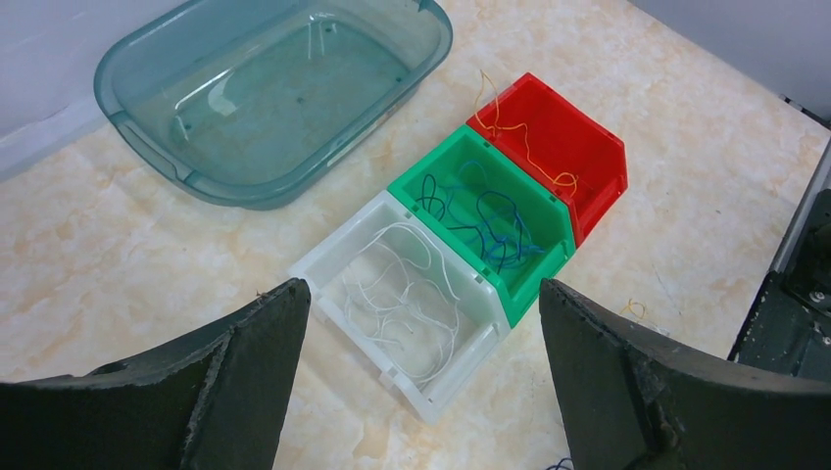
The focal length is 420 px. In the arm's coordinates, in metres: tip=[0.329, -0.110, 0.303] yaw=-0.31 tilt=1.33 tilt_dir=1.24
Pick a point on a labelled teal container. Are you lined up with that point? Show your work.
Labelled teal container: at (463, 188)
Spot straight below the gripper: (400, 376)
Gap right in the picture ≈ 0.069 m
Gap up in the picture ≈ 0.218 m
Picture right, in the arm's axes = (cos(yaw), sin(yaw)) = (cos(-0.31), sin(-0.31)) = (0.952, -0.305)
Picture up, in the arm's axes = (-sin(yaw), cos(yaw)) = (0.305, 0.952)
Move = gap right * picture right + gap up * picture up = 0.069 * (0.952, -0.305) + 0.218 * (0.305, 0.952) = (0.132, 0.186) m
New position = tip + move = (0.329, -0.110) + (0.132, 0.186) = (0.461, 0.076) m
Distance to move = sqrt(0.132^2 + 0.186^2) = 0.228 m
Lined up (within 0.02 m)? 0.228 >= 0.02, so no
